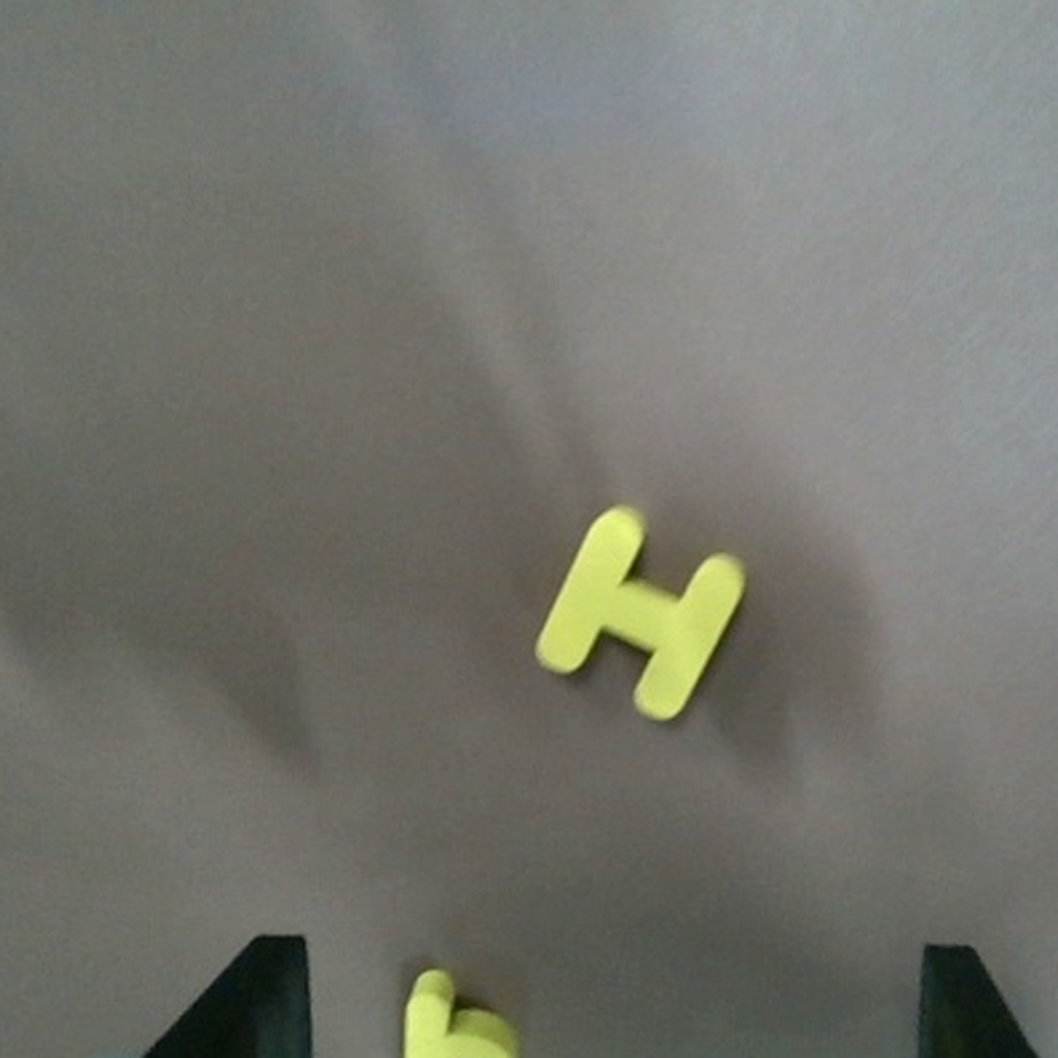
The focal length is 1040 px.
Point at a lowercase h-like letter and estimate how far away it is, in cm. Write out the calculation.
Position in the image: (462, 1053)
Endpoints: (403, 1049), (518, 1049)
Apparent span = 518 − 403 = 115 px
Actual span ≈ 2.5 cm
Distance from the camera = focal length × actual span ÷ apparent span = 1040 × 2.5 ÷ 115 = 22.6 cm
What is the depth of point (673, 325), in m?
0.177
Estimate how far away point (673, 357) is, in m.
0.179
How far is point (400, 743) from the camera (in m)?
0.206
